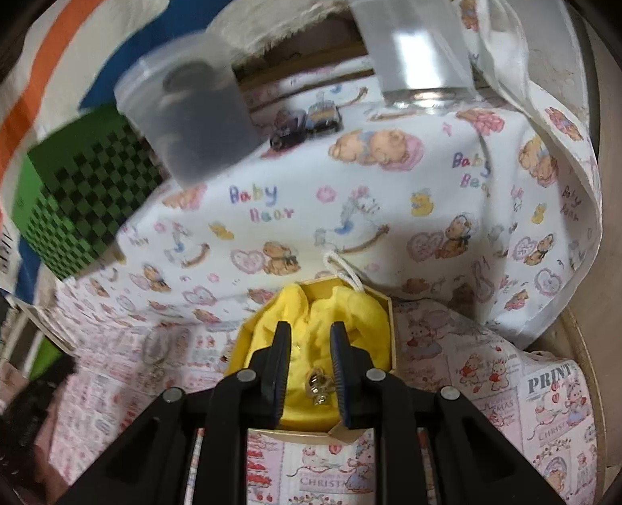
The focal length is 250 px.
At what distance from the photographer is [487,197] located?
119 millimetres

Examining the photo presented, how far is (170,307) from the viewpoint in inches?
9.33

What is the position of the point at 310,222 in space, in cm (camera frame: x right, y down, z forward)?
(0.0, -1.8, 14.6)

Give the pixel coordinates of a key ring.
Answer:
(156, 354)

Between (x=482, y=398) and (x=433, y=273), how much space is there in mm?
104

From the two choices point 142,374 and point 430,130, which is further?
point 142,374

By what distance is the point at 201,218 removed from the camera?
0.156 meters

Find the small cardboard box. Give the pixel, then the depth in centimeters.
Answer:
(386,316), 13.5 centimeters

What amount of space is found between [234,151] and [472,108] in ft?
0.531

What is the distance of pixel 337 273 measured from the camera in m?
0.173

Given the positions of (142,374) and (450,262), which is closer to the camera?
(450,262)

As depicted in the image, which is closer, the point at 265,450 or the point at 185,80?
the point at 185,80

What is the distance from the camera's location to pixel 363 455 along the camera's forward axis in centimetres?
11.3

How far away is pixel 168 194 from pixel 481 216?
0.769 ft

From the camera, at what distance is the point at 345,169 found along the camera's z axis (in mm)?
125

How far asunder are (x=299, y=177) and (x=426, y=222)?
0.082m

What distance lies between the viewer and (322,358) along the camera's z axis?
163mm

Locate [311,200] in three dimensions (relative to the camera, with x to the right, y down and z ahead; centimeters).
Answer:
(0.0, -3.0, 13.8)

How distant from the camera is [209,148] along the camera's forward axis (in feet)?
0.489
